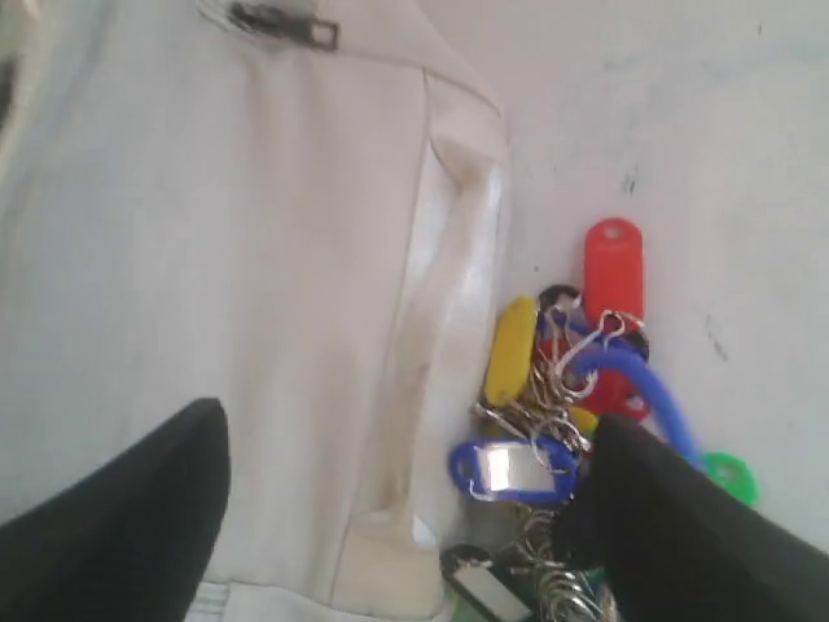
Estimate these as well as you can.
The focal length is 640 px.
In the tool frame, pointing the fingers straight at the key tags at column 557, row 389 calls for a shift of 5 cm to the right and 4 cm down.
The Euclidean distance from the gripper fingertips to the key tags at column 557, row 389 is 12 cm.
